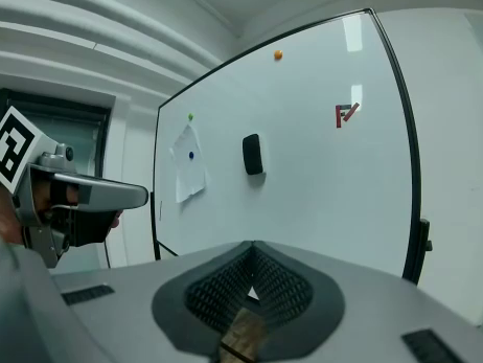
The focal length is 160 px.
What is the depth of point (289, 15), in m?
1.449
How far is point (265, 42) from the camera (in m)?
0.488
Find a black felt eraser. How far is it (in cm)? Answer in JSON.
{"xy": [251, 142], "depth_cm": 44.7}
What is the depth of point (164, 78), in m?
1.109
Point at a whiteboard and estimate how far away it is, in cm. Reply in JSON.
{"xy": [335, 193], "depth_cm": 34.0}
